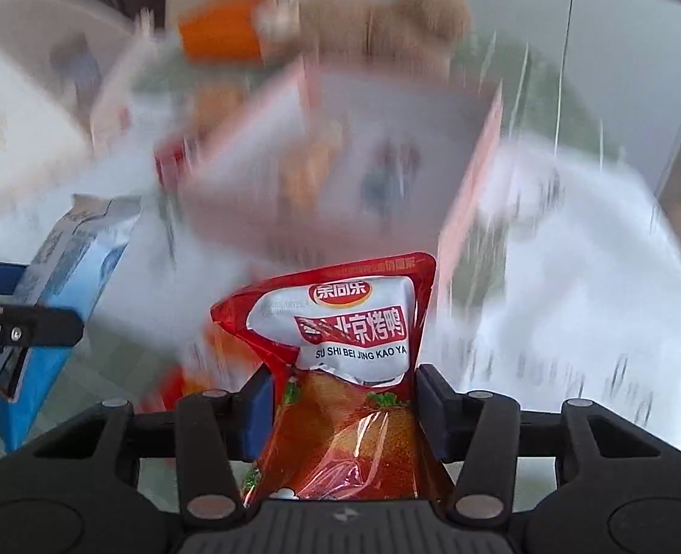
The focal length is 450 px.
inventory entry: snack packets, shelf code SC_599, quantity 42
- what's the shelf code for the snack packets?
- the shelf code is SC_599.
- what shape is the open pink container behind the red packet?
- it's rectangular with straight sides.
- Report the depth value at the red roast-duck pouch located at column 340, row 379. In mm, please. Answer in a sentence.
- It's about 131 millimetres away.
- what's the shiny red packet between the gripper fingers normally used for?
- it's used to hold and keep a packaged food.
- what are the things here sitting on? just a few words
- a green and white covered surface
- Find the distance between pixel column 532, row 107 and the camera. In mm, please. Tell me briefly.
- Somewhere near 433 millimetres.
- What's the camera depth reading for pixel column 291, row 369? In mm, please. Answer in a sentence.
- I'd estimate 135 millimetres.
